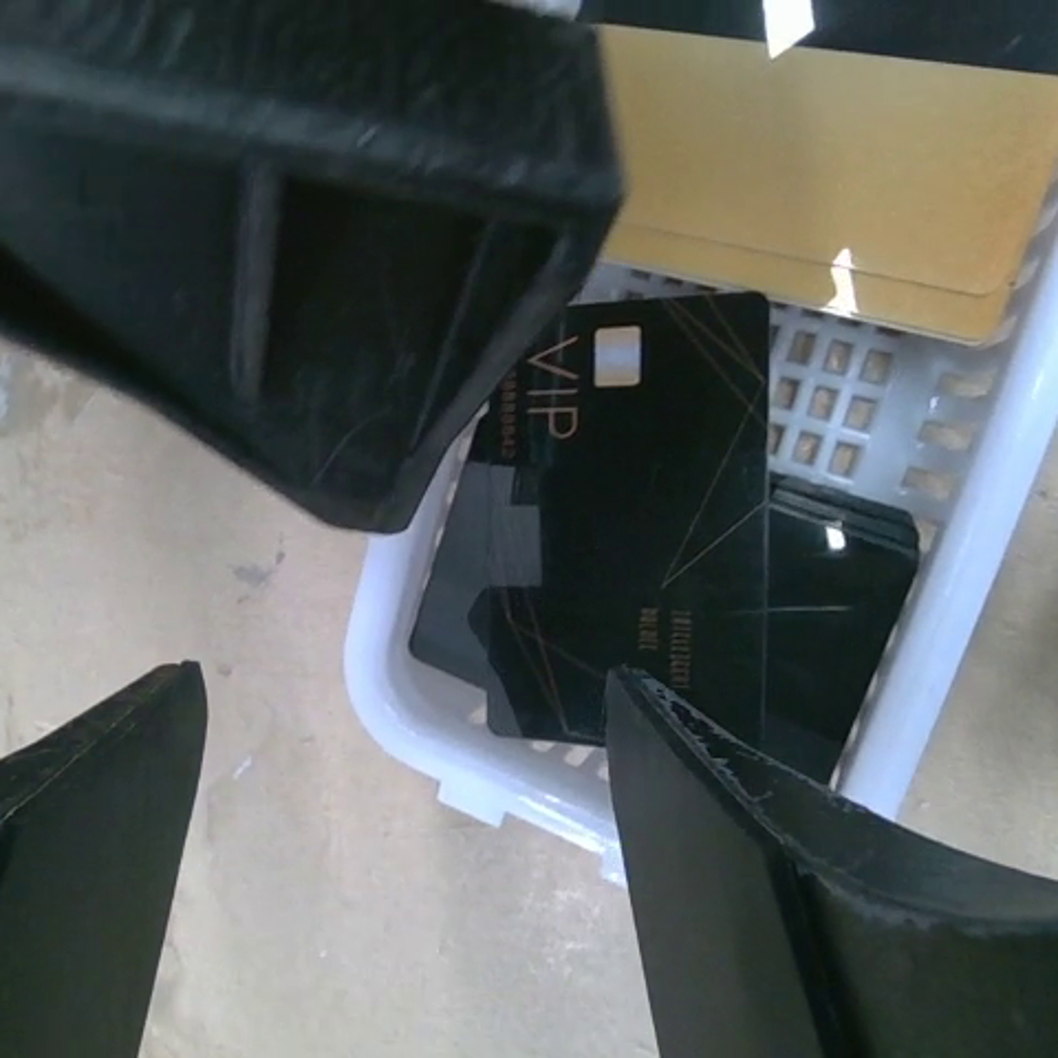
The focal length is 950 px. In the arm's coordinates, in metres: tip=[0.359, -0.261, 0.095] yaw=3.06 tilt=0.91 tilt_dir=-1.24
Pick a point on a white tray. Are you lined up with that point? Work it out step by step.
White tray: pixel (913, 419)
Where the gripper would land if lowered vertically: (515, 652)
Offset right in the picture ≈ 0.070 m
Offset up in the picture ≈ 0.047 m
Picture right, in the arm's axes = (cos(yaw), sin(yaw)) = (cos(3.06), sin(3.06)) = (-0.997, 0.082)
Picture up, in the arm's axes = (-sin(yaw), cos(yaw)) = (-0.082, -0.997)
Move = offset right * picture right + offset up * picture up = 0.070 * (-0.997, 0.082) + 0.047 * (-0.082, -0.997) = (-0.074, -0.041) m
Target = tip + move = (0.359, -0.261) + (-0.074, -0.041) = (0.285, -0.302) m
Length of the move = sqrt((-0.074)^2 + (-0.041)^2) = 0.085 m
Lined up (within 0.02 m)? 0.085 >= 0.02, so no
